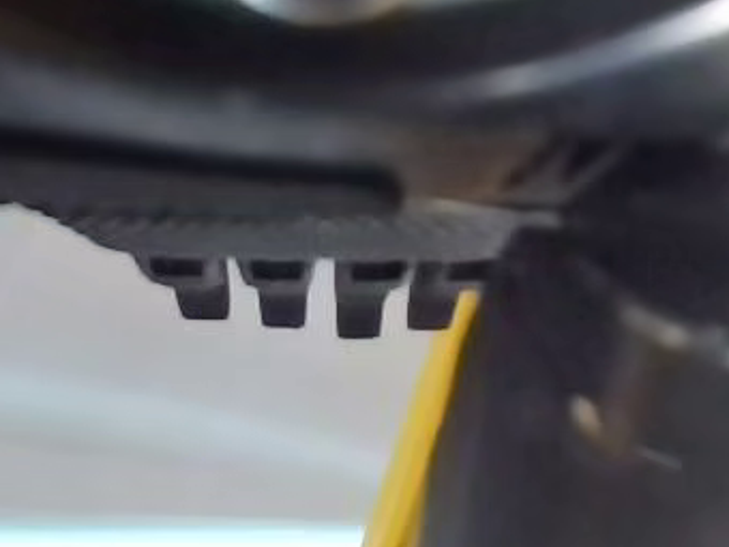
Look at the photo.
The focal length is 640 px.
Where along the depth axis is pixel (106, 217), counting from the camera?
~63 mm
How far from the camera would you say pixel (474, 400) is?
~64 mm
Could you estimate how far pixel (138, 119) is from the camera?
~53 mm
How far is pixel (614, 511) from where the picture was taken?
~54 mm
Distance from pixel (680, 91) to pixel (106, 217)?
~51 mm
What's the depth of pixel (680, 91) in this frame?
~55 mm
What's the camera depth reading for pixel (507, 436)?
~60 mm
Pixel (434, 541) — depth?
~58 mm
